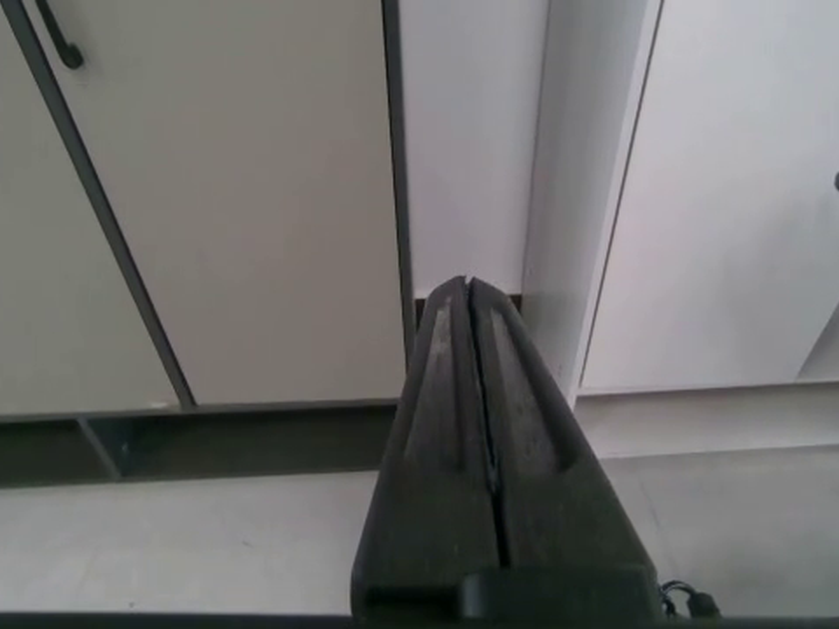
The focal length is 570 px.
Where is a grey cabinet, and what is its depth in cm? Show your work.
Position in the image: (250, 193)
Opposite edges: (111, 205), (392, 188)
Apparent size = sqrt((392 - 111)^2 + (205 - 188)^2) = 282 px
Real size: about 18.9 cm
Depth = focal length * real size / apparent size = 570 * 18.9 / 282 = 38.2 cm
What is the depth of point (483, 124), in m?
0.565
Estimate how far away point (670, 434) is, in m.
0.586
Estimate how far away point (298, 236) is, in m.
0.403
